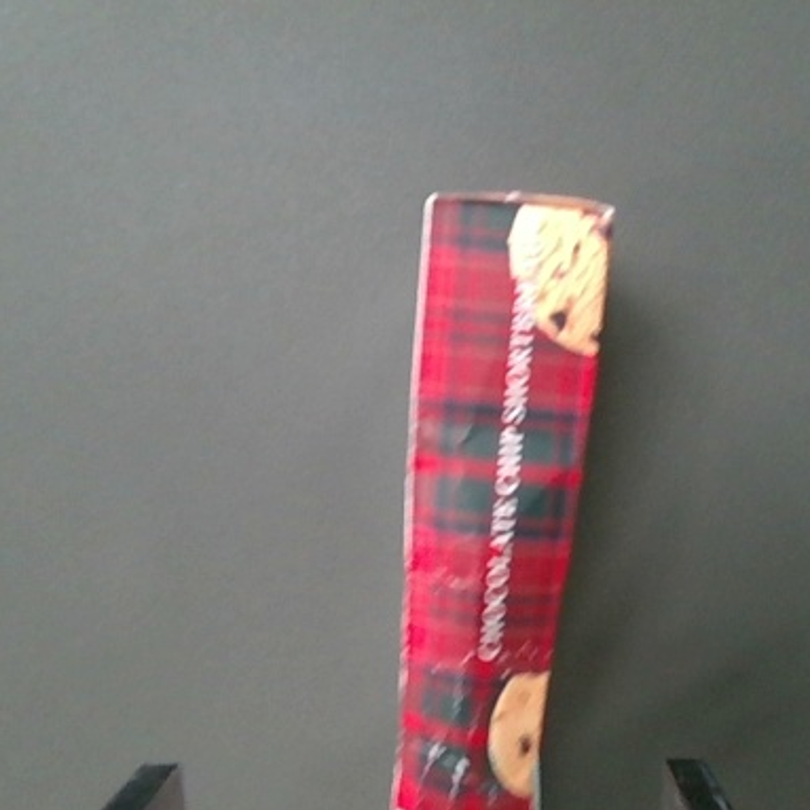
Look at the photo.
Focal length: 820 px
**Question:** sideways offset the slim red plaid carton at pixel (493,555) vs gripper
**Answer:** Right 16 millimeters.

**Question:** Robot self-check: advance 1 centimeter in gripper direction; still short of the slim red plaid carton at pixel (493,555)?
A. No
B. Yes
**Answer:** B

